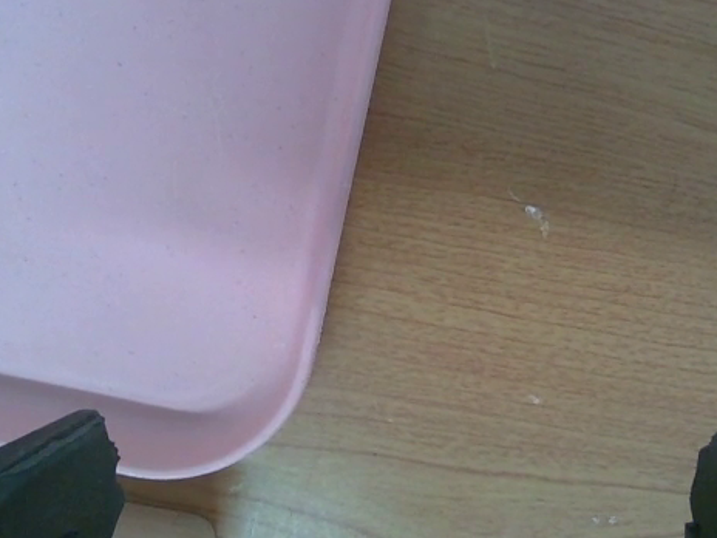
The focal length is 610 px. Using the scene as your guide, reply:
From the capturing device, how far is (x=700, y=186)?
0.467 feet

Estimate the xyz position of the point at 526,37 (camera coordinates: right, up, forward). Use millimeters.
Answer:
(40, 55, 139)

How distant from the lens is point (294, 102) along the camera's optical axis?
142 millimetres

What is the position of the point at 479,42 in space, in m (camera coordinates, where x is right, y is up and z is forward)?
(0.029, 0.054, 0.140)

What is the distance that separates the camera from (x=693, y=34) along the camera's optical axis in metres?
0.137

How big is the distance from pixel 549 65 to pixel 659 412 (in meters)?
0.092

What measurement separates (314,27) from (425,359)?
0.084 m

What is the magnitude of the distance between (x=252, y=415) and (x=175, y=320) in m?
0.029

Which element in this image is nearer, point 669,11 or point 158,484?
point 669,11

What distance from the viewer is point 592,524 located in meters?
0.156

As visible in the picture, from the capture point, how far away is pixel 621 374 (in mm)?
150

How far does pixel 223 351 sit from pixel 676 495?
122 mm

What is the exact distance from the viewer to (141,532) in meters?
0.147

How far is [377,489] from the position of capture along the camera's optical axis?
156 mm

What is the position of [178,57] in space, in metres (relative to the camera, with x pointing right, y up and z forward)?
(-0.042, 0.049, 0.141)

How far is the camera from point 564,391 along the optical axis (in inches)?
5.95

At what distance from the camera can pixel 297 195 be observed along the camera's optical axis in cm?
14.5

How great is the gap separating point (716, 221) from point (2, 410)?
17.8 cm

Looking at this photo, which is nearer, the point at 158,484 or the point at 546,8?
the point at 546,8
